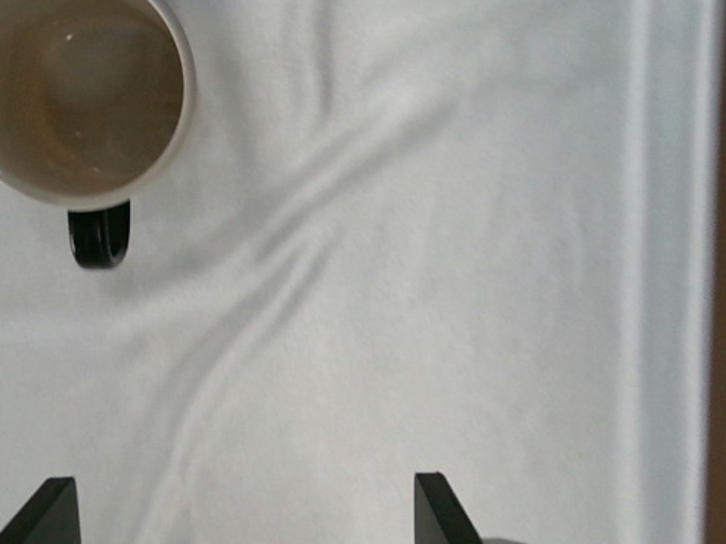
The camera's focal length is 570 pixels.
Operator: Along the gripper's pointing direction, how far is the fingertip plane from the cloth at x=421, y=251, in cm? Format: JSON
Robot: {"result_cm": 16.4}
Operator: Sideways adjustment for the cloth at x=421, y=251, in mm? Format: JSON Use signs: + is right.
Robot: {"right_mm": 89}
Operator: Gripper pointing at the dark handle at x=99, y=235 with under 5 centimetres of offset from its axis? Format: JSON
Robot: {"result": false}
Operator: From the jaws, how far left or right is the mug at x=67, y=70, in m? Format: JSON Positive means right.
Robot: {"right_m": -0.095}
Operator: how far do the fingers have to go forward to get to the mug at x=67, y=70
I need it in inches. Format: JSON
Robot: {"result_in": 5.3}
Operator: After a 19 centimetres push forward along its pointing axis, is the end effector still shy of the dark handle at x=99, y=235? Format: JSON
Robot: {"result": false}
